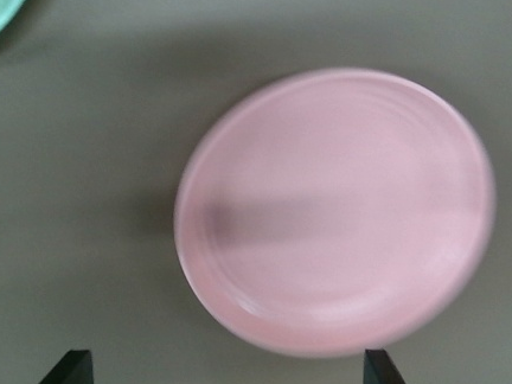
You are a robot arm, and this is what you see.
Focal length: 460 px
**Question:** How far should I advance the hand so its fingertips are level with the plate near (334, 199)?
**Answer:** Approx. 14.1cm

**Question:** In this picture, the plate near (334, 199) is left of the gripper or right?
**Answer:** Right

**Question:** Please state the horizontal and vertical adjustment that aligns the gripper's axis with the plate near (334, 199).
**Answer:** 6.0cm right, 4.1cm up

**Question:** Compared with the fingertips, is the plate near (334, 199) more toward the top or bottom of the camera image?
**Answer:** Top

